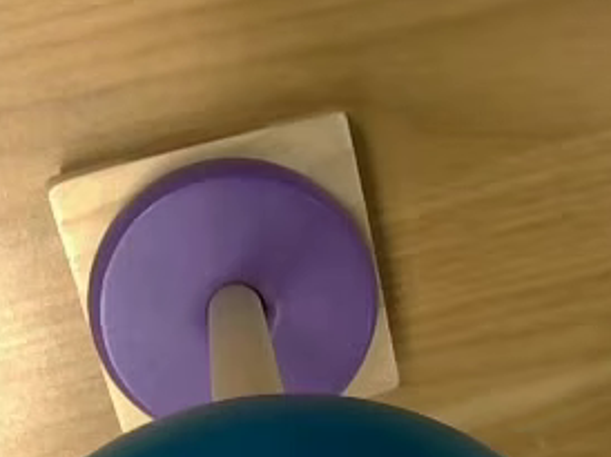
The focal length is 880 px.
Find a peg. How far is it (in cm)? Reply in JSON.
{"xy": [244, 355], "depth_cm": 17.8}
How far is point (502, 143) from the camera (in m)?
0.263
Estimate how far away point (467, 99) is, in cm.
25.8
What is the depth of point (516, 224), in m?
0.272
